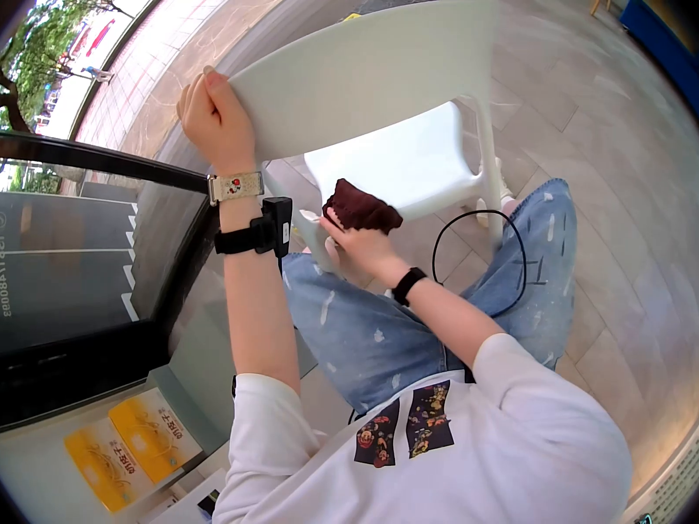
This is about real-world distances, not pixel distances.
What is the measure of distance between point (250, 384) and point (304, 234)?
28.7cm

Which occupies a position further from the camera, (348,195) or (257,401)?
(348,195)

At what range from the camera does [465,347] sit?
327 millimetres

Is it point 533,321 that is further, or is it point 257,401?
point 533,321

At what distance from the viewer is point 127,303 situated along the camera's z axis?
165.9 centimetres

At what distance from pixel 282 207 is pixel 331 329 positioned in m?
0.28

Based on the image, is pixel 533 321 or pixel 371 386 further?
pixel 371 386

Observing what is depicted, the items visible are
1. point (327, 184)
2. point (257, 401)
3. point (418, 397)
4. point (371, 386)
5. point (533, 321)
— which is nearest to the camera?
point (257, 401)

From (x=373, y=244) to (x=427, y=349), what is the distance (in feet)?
0.68

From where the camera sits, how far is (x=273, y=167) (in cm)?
110.7

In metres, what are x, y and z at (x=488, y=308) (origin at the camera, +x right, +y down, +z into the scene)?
(0.241, 0.080, 0.415)

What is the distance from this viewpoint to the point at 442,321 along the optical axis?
0.34 metres

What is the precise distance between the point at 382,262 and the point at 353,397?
276 mm

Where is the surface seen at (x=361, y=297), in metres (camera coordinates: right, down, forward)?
(0.024, 0.071, 0.532)

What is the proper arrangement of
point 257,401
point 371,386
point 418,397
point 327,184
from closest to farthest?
point 257,401, point 418,397, point 371,386, point 327,184

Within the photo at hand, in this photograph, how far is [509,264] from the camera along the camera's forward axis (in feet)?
1.41

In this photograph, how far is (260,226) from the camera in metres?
0.25

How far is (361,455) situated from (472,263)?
0.85 metres

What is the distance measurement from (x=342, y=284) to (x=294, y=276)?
11.0cm

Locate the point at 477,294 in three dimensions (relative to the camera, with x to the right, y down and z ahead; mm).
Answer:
(236, 60, 455)

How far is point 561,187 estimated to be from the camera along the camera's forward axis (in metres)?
0.43

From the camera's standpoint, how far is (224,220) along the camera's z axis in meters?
0.24

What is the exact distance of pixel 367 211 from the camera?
0.42 meters
